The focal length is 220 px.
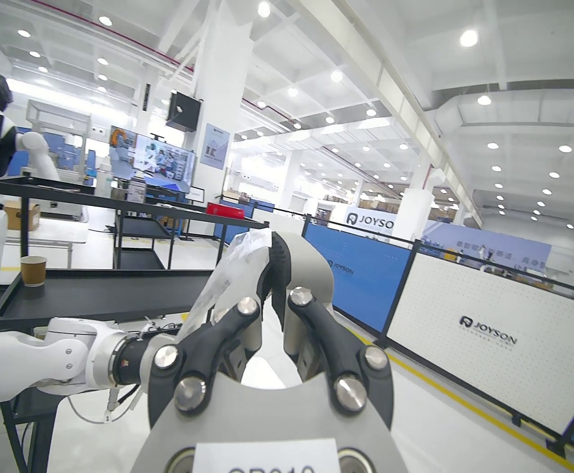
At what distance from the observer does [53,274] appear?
749 mm

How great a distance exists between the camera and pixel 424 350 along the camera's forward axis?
1.99 metres

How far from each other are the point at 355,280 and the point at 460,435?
1.50 m

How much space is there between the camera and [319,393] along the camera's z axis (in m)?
0.06

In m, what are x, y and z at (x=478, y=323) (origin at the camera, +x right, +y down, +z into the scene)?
(1.672, 0.707, 1.713)

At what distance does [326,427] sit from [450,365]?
2571 millimetres

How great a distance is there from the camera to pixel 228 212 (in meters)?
0.80

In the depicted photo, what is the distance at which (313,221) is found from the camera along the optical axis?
3.16 meters

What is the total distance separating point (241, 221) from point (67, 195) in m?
0.47

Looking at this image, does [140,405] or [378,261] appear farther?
[378,261]

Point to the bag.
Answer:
(232,273)

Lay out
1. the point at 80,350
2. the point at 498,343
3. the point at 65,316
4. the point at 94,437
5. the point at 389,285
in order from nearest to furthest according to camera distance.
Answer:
the point at 80,350, the point at 94,437, the point at 65,316, the point at 498,343, the point at 389,285

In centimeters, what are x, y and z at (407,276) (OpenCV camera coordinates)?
(128.9, 38.9, 214.7)

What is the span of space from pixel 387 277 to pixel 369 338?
694mm

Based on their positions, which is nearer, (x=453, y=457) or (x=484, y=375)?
(x=453, y=457)

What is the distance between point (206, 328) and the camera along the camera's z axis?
0.08 metres

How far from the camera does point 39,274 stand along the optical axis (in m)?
0.66

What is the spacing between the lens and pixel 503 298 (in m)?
1.60
